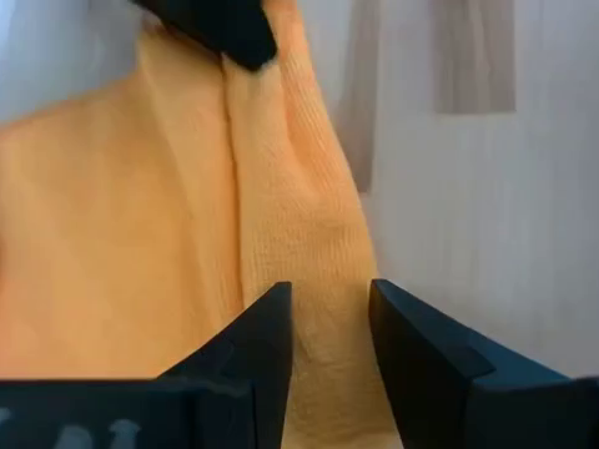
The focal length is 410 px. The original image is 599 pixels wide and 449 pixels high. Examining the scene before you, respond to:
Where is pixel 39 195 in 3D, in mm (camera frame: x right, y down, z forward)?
(-107, -12, 162)

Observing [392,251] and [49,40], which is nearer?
[392,251]

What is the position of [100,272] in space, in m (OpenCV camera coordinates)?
(-0.074, 0.018, 0.149)

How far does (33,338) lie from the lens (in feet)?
0.494

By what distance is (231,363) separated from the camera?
6.2 cm

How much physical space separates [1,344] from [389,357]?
0.497ft

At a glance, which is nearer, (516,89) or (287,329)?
(287,329)

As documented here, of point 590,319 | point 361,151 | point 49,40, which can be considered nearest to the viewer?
point 590,319

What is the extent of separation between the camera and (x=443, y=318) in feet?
0.263

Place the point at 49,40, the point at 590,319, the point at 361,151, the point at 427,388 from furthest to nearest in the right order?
the point at 49,40 → the point at 361,151 → the point at 590,319 → the point at 427,388

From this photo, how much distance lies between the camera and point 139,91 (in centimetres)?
15.9

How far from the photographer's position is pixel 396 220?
13.3cm

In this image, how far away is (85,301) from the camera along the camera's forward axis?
5.83 inches

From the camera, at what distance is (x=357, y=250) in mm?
120

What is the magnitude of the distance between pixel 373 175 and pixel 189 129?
0.219 ft

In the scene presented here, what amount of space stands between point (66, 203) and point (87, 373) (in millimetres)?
66

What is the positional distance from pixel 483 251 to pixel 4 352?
0.178 metres

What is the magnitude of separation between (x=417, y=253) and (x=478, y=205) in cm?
2.4

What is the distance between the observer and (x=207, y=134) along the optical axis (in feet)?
0.463

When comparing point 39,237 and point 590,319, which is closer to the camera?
point 590,319

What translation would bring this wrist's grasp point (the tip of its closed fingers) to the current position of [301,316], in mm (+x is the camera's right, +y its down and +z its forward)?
(-7, 6, 6)

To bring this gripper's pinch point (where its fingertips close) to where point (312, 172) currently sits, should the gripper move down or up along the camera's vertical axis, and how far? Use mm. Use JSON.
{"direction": "up", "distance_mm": 36}

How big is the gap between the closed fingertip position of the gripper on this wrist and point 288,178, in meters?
0.040

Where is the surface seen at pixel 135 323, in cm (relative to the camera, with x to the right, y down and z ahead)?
(-5.8, 3.5, 14.1)

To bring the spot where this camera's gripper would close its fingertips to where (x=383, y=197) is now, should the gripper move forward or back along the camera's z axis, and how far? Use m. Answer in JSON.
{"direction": "forward", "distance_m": 0.026}

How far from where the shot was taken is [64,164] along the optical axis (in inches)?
6.42

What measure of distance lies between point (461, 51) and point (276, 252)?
9.4 centimetres
